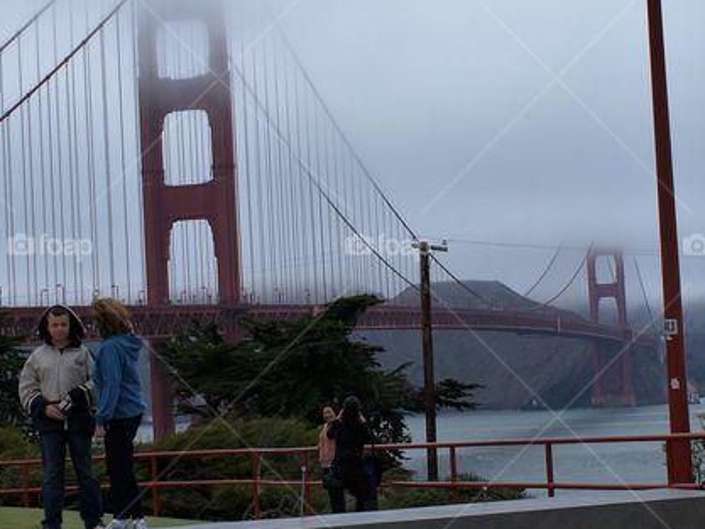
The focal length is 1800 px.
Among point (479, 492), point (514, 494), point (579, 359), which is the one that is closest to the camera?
point (479, 492)

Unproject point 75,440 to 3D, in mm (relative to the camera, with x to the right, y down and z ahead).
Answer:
(-1633, 1034, 10627)

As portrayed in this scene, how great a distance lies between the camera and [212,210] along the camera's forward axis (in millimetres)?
58075

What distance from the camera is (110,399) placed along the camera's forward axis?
1044cm

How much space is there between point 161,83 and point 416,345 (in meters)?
13.9

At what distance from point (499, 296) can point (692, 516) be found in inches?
2080

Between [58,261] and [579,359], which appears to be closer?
[58,261]

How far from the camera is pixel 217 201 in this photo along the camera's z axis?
57.2m

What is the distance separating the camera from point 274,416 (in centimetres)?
4552

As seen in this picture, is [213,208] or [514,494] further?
[213,208]

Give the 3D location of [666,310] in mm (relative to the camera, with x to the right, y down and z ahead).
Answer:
(2717, 394, 15545)

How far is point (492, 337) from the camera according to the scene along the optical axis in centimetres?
6457

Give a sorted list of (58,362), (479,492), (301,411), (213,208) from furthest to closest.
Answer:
(213,208) → (301,411) → (479,492) → (58,362)

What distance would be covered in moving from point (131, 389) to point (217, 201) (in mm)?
46728

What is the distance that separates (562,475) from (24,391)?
5810 cm

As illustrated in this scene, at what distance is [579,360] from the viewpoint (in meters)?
74.6

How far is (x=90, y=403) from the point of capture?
10.7 m

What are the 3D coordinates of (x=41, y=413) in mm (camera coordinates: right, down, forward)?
(-1824, 871, 10574)

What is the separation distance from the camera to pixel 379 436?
148 feet

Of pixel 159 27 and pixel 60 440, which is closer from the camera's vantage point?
pixel 60 440

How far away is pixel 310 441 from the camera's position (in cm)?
3538

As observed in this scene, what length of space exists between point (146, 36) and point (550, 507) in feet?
170

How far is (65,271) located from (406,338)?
13.9m
